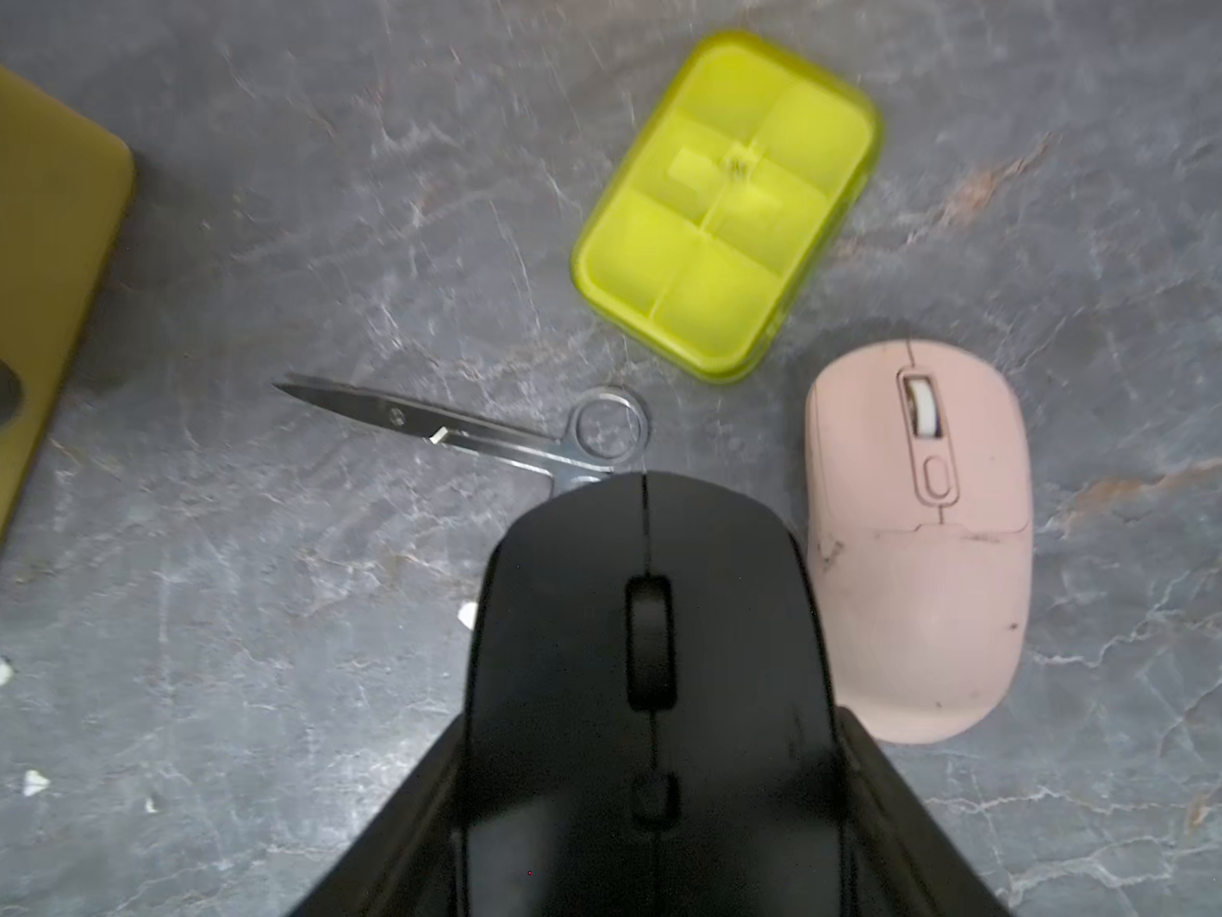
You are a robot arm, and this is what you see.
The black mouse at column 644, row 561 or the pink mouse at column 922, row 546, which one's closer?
black mouse
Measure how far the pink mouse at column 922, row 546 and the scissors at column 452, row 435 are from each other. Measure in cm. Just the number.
15.3
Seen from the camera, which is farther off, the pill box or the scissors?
scissors
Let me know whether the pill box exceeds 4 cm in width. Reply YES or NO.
YES
